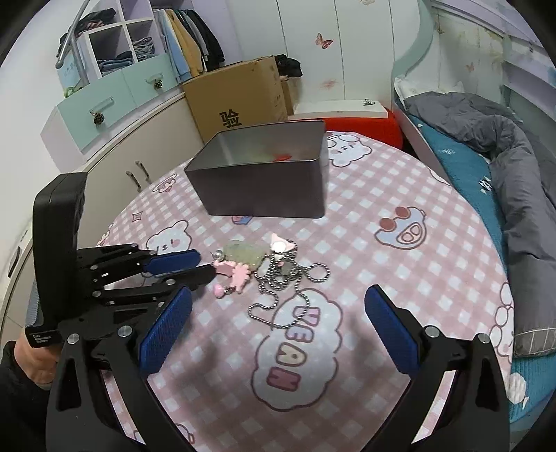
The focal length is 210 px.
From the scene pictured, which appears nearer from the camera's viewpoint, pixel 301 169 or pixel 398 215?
pixel 301 169

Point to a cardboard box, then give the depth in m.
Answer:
(240,94), 0.884 m

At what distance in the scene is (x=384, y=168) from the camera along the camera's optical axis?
0.246 m

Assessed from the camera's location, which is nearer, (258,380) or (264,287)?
(258,380)

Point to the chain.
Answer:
(288, 277)

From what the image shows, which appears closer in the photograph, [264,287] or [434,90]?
[264,287]

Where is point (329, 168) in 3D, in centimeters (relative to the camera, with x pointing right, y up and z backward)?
(6.8, 7.5, -26.8)

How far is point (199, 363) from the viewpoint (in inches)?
5.47

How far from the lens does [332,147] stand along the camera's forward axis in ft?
0.979

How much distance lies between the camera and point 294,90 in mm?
1351

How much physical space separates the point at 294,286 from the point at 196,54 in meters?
1.412

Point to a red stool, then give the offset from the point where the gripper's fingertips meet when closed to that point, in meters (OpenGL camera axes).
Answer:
[360, 121], offset (0.532, 0.707, -1.053)

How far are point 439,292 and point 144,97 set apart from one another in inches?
48.53

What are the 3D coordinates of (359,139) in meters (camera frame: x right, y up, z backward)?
(0.128, 0.136, -0.298)

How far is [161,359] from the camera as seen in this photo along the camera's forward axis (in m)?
0.067

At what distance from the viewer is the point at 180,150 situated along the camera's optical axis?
98.3cm

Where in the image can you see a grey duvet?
[503,157]

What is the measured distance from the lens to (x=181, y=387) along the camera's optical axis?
124 millimetres

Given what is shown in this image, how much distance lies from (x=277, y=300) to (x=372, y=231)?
109mm

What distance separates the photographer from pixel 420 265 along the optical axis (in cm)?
15.5

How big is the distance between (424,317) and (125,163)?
955mm
